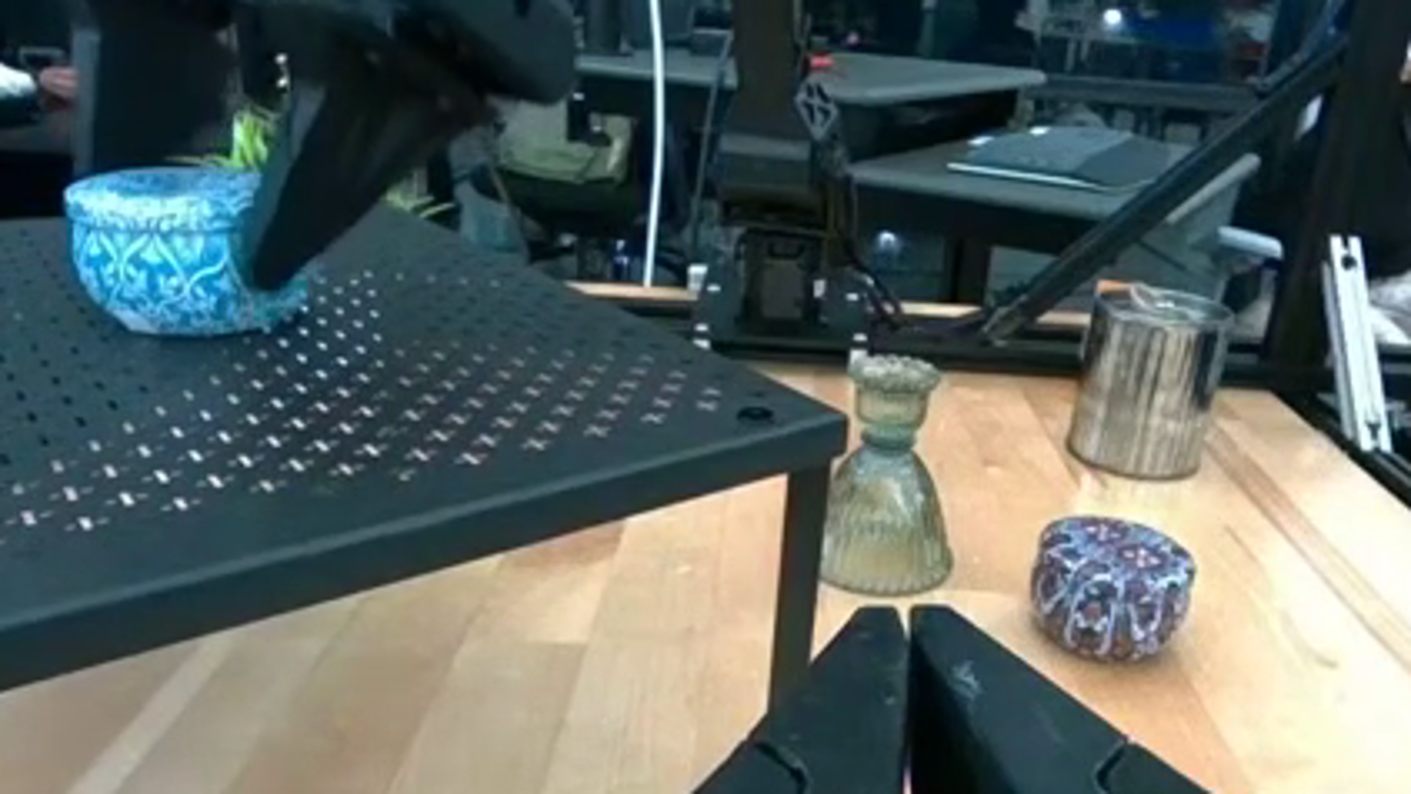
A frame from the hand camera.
1. If the gripper fingers can only open to 10 cm, is the purple patterned holder at (1115, 568) too wide to fit between them? Reply YES or NO.
NO.
2. Someone wants to drag the blue patterned cup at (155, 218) to the purple patterned holder at (1115, 568). Do they drag it right or left in the picture?
Right.
3. What depth direction, closer to the camera or farther from it, takes the purple patterned holder at (1115, 568) to the blue patterned cup?
Closer.
4. Judging by the image, which way, down or up, should the purple patterned holder at (1115, 568) go to reach the blue patterned cup?
Up.
